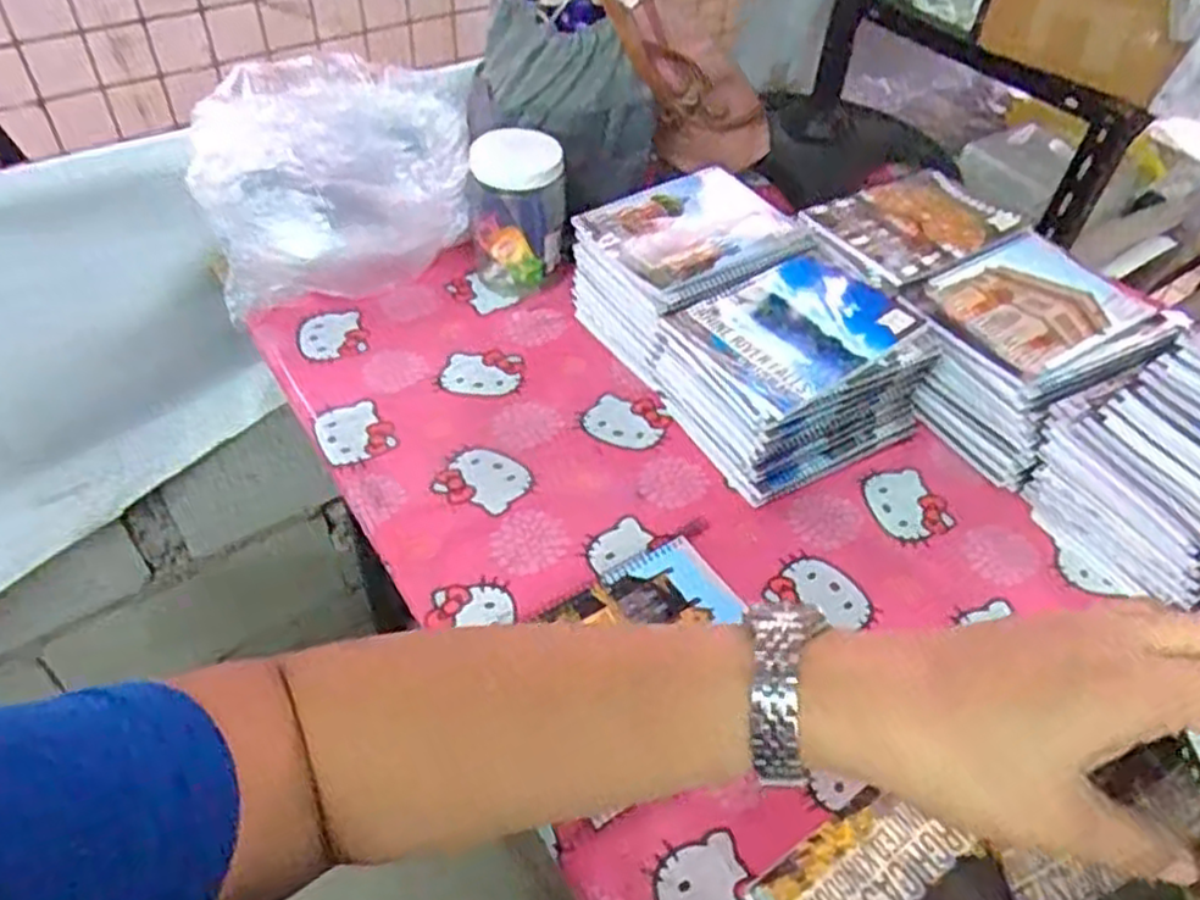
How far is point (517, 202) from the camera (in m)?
0.91
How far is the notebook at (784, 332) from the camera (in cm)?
79.8
